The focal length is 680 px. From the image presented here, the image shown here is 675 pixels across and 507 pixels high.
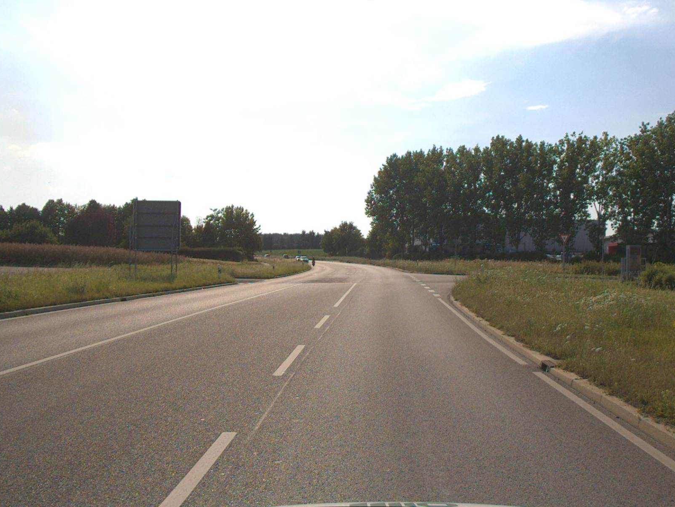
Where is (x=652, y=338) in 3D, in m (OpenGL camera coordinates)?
(4.86, -1.25, -10.33)

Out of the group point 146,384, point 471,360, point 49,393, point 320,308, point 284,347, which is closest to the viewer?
point 49,393

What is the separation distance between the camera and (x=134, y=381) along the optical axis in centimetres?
837

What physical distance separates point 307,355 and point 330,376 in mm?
1968

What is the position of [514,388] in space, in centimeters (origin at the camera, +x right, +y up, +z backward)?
(212, -153, -809)

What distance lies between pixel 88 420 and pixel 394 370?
4.23 m

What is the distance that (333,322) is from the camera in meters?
16.0

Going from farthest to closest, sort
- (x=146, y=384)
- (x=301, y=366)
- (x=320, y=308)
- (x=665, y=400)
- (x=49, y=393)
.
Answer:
(x=320, y=308) > (x=301, y=366) > (x=146, y=384) > (x=49, y=393) > (x=665, y=400)

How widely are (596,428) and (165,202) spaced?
109 feet

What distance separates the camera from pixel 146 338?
12788mm

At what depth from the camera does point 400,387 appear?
26.5 ft

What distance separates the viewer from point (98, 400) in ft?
23.8

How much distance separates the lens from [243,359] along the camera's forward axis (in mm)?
10220

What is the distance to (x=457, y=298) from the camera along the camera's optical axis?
901 inches

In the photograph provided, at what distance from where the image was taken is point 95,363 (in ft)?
32.1

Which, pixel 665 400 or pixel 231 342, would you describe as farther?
pixel 231 342

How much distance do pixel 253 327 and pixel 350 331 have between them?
2.16m

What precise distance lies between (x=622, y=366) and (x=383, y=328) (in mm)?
7557

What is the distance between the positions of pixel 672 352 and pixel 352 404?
4761 millimetres

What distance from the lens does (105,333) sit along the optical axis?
13470mm

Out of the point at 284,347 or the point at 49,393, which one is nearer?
the point at 49,393

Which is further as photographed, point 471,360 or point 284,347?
point 284,347

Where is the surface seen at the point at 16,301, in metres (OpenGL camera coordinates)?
(-8.00, -1.14, -17.38)
